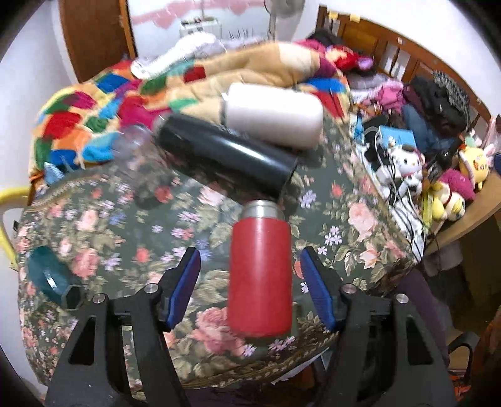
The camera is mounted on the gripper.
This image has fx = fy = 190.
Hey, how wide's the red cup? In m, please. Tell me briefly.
Maybe 0.055 metres.
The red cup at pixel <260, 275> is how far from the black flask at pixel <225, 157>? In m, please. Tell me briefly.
Somewhere around 0.134 metres.
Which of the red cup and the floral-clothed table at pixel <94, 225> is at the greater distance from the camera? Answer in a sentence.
The floral-clothed table is the farther one.
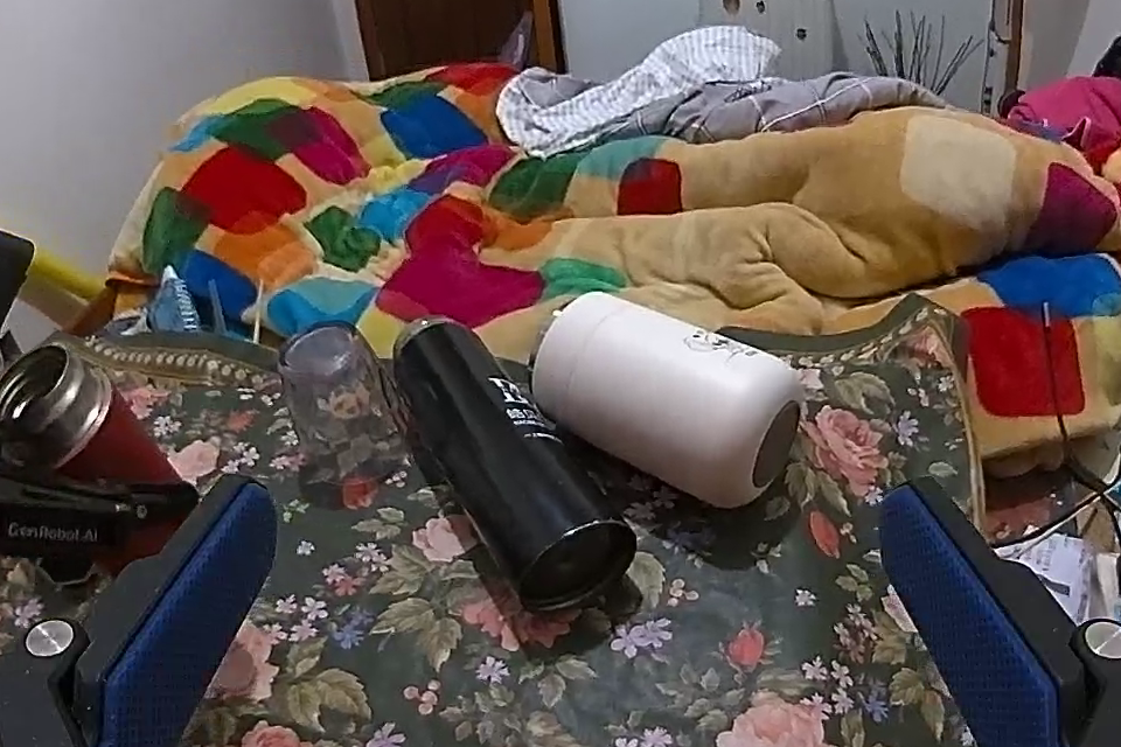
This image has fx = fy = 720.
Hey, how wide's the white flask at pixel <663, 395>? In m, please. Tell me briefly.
Maybe 0.080 metres.
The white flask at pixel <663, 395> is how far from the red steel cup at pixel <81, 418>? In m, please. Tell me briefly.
Somewhere around 0.266 metres.
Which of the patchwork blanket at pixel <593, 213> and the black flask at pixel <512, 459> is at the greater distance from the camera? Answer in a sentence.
The patchwork blanket is the farther one.
